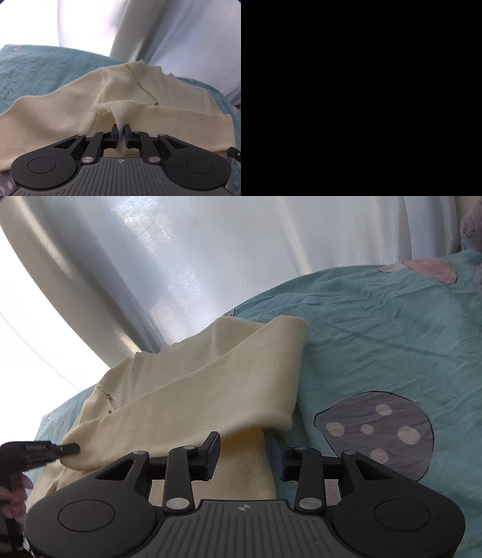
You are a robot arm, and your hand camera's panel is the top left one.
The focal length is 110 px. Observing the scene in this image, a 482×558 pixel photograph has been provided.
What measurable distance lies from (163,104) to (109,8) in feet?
0.879

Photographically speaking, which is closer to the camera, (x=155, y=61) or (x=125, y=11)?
(x=125, y=11)

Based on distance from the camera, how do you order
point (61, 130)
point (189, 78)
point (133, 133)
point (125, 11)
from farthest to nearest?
point (189, 78) > point (125, 11) > point (61, 130) > point (133, 133)

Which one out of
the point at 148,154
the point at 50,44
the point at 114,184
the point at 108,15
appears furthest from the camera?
the point at 50,44

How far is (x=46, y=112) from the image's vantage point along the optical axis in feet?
0.488

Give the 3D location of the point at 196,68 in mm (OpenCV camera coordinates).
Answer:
(308, -128, 372)

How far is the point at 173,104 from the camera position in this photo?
0.767 ft

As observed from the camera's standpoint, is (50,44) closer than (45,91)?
No

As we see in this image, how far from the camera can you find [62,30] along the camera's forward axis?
256 mm

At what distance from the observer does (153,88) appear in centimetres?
24.7

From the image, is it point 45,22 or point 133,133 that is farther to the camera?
point 45,22

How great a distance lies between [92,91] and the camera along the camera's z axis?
19.7 centimetres

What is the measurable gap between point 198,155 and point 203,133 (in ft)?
0.646

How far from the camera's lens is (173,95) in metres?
0.251

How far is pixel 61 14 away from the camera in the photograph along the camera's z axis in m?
0.213

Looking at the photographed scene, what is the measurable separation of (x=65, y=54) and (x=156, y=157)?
29.1cm

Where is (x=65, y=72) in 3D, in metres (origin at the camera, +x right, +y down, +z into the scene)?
(-0.122, -0.058, 0.219)

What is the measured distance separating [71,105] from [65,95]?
0.079 ft

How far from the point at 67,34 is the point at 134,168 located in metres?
0.361

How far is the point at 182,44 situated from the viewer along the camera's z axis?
299mm

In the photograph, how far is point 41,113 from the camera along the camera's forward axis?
0.142 m

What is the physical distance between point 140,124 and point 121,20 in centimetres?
24.3

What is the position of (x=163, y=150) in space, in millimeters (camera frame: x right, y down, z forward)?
(33, 40, 77)
